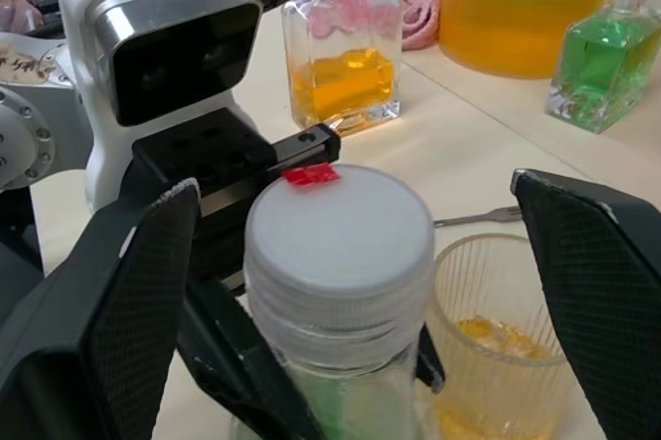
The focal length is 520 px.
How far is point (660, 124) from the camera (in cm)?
46.4
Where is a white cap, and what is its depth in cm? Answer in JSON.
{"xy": [340, 249], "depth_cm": 9.9}
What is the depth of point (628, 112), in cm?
48.5
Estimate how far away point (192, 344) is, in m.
0.124
